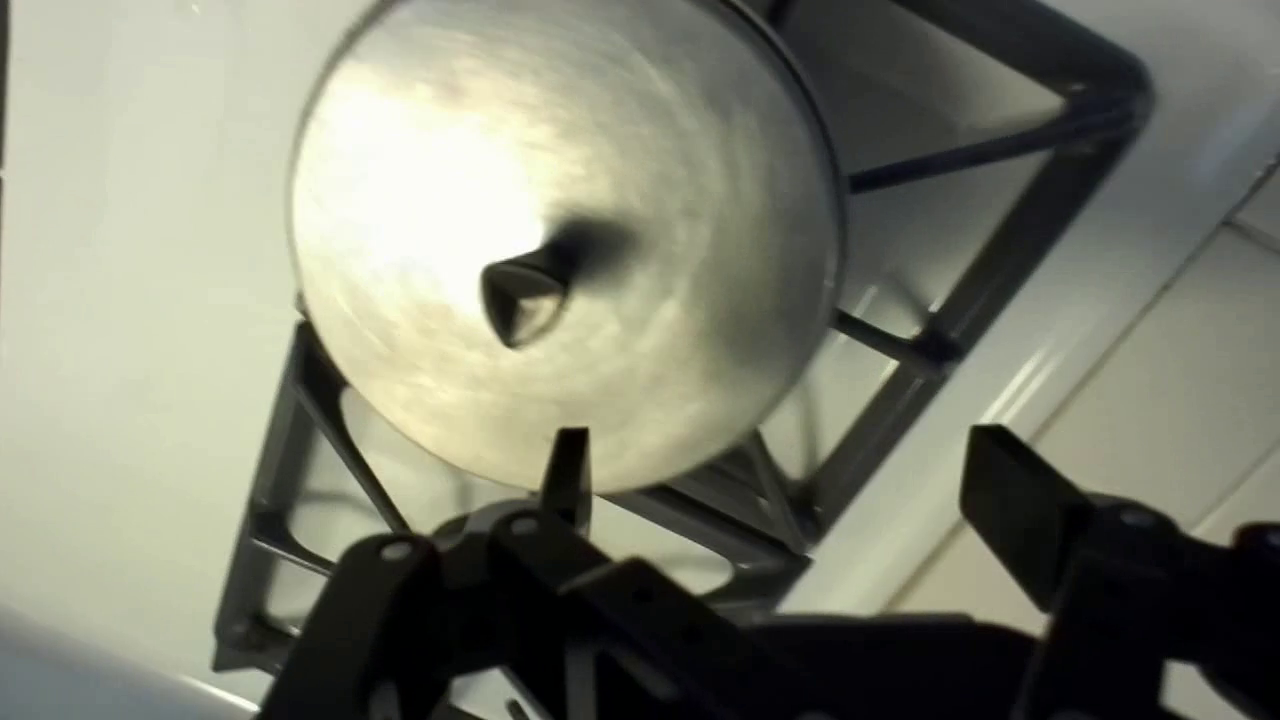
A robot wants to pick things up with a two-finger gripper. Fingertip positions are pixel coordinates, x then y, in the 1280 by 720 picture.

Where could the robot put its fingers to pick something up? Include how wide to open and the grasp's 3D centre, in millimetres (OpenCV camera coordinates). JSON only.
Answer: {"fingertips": [[461, 304], [612, 302]], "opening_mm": 43, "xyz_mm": [-31, -17, 204]}

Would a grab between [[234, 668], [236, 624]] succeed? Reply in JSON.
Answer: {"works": true}

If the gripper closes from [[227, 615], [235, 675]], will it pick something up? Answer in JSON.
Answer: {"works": true}

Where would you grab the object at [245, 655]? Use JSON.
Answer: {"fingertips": [[184, 622], [305, 677]]}

